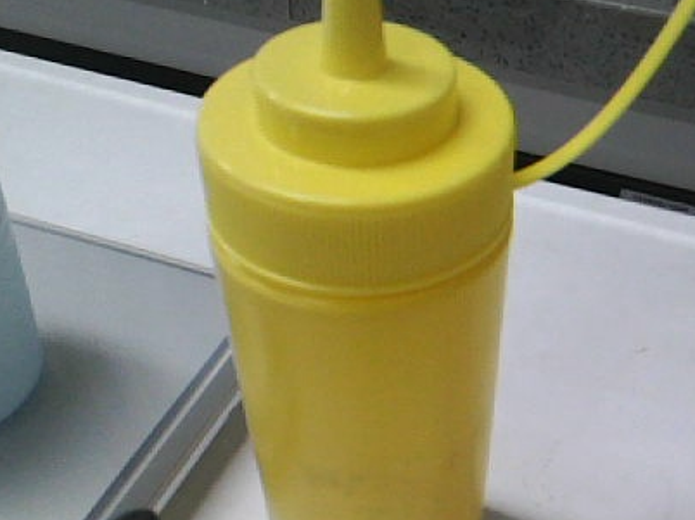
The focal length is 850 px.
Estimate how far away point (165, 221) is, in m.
0.397
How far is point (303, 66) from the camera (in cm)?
15.0
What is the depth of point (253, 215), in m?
0.144
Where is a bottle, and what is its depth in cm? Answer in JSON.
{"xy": [358, 144], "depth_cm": 14.2}
